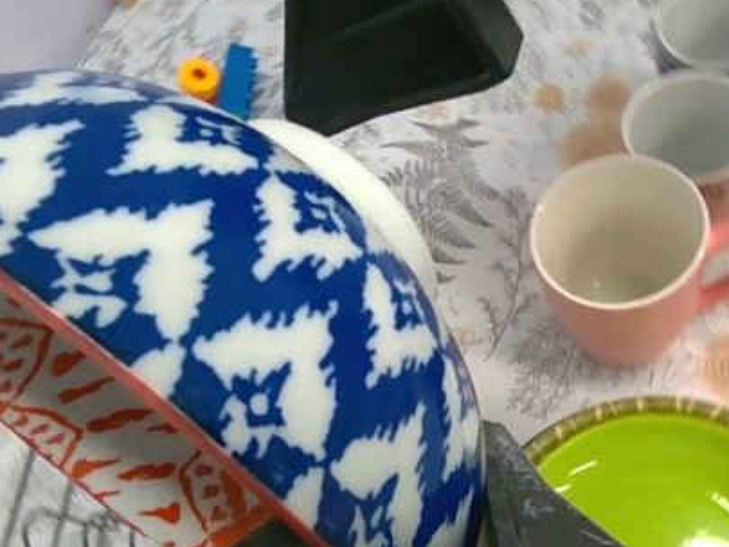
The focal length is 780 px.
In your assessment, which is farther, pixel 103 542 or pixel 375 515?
pixel 103 542

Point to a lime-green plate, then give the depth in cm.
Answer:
(686,495), 34.6 cm

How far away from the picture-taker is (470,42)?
18.4 cm

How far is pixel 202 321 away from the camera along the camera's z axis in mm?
76

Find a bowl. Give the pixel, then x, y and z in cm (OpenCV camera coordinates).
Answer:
[188,315], at (-1.6, 0.4, 7.6)

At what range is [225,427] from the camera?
0.073 metres

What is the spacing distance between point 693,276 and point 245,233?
0.298m

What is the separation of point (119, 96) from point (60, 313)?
34 mm

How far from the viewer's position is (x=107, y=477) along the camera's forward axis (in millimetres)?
174

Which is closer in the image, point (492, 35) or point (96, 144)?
point (96, 144)

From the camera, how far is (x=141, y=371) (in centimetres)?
7.1

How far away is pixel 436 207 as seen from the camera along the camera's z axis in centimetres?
51.8

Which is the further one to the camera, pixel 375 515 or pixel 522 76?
pixel 522 76

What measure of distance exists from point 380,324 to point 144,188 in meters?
0.029

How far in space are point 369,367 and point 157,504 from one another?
10.4cm

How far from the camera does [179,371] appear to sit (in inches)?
2.85

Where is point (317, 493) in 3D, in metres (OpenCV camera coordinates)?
(-0.005, 0.022, 0.078)

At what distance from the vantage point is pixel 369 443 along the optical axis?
8.5 cm

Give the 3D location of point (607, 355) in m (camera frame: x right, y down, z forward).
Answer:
(0.130, 0.044, 0.401)
